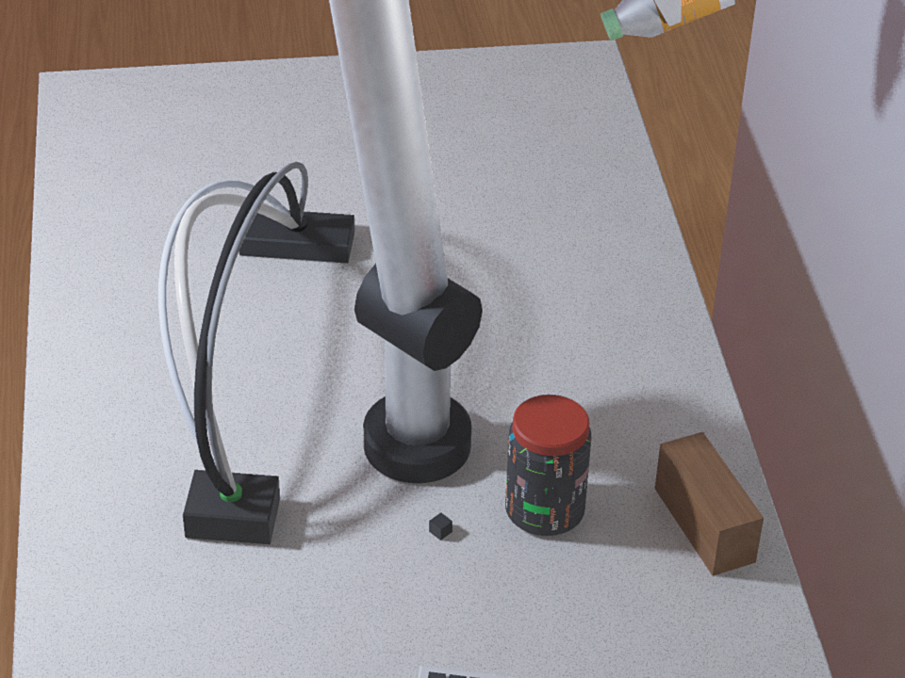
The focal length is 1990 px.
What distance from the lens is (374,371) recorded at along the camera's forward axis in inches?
84.87

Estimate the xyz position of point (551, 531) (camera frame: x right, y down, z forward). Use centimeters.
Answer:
(9.8, 19.0, 196.9)

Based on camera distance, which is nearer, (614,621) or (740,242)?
(614,621)

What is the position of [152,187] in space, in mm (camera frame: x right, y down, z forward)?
(-360, -181, 2390)

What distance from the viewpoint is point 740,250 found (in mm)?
2825

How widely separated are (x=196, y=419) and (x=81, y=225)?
0.522 meters

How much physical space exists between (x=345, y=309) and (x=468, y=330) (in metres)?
0.320

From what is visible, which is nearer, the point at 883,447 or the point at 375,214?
the point at 375,214

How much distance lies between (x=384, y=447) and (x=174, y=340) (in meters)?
0.309

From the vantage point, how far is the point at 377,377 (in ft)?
7.051

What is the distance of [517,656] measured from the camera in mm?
1867

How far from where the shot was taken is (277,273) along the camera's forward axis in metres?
2.275

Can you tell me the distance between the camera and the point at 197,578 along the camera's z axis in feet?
6.336

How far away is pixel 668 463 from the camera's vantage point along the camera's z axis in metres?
1.981

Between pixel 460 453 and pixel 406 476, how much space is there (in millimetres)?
60

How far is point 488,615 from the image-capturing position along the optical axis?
6.245 ft

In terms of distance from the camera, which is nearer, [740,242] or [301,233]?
[301,233]
